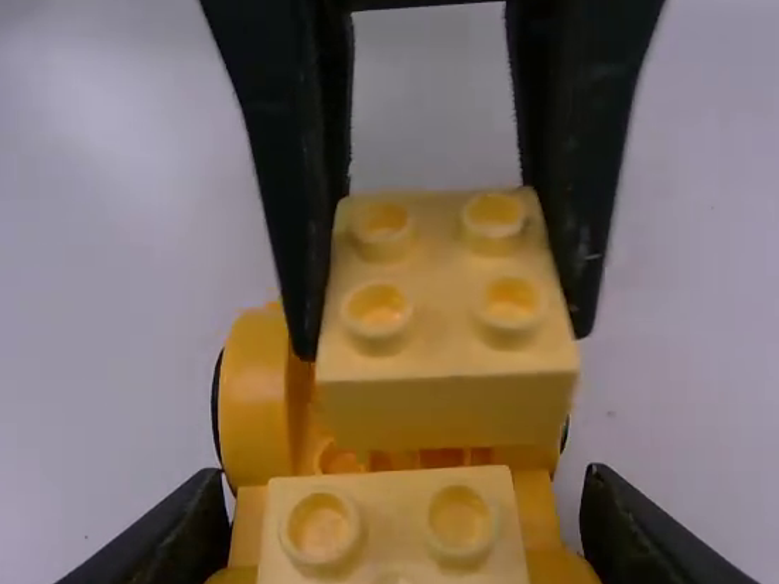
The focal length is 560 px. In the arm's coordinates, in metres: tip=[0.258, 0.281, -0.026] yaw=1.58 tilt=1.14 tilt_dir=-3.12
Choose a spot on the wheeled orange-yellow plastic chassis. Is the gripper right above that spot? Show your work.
Wheeled orange-yellow plastic chassis: at (537, 512)
Spot straight below the gripper: (407, 499)
Gap right in the picture ≈ 0.020 m
Gap up in the picture ≈ -0.005 m
Picture right, in the arm's axes = (cos(yaw), sin(yaw)) = (cos(1.58), sin(1.58)) = (-0.009, 1.000)
Picture up, in the arm's axes = (-sin(yaw), cos(yaw)) = (-1.000, -0.009)
Move = gap right · picture right + gap up · picture up = 0.020 · (-0.009, 1.000) + (-0.005) · (-1.000, -0.009) = (0.005, 0.020) m
Target = tip + move = (0.258, 0.281) + (0.005, 0.020) = (0.263, 0.301) m
Distance to move = √(0.005² + 0.020²) = 0.021 m
Lined up (within 0.02 m)? 0.021 ≥ 0.02, so no
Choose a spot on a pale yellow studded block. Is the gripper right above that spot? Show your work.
Pale yellow studded block: at (393, 559)
Spot straight below the gripper: (407, 499)
Gap right in the picture ≈ -0.001 m
Gap up in the picture ≈ -0.016 m
Picture right, in the arm's axes = (cos(yaw), sin(yaw)) = (cos(1.58), sin(1.58)) = (-0.009, 1.000)
Picture up, in the arm's axes = (-sin(yaw), cos(yaw)) = (-1.000, -0.009)
Move = gap right · picture right + gap up · picture up = -0.001 · (-0.009, 1.000) + (-0.016) · (-1.000, -0.009) = (0.016, -0.001) m
Target = tip + move = (0.258, 0.281) + (0.016, -0.001) = (0.274, 0.280) m
Distance to move = √(0.016² + (-0.001)²) = 0.016 m
Lined up (within 0.02 m)? 0.016 < 0.02, so yes
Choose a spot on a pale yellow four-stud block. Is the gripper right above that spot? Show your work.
Pale yellow four-stud block: at (450, 304)
Spot straight below the gripper: (407, 499)
Gap right in the picture ≈ 0.006 m
Gap up in the picture ≈ 0.014 m
Picture right, in the arm's axes = (cos(yaw), sin(yaw)) = (cos(1.58), sin(1.58)) = (-0.009, 1.000)
Picture up, in the arm's axes = (-sin(yaw), cos(yaw)) = (-1.000, -0.009)
Move = gap right · picture right + gap up · picture up = 0.006 · (-0.009, 1.000) + 0.014 · (-1.000, -0.009) = (-0.014, 0.006) m
Target = tip + move = (0.258, 0.281) + (-0.014, 0.006) = (0.244, 0.287) m
Distance to move = √((-0.014)² + 0.006²) = 0.015 m
Lined up (within 0.02 m)? 0.015 < 0.02, so yes
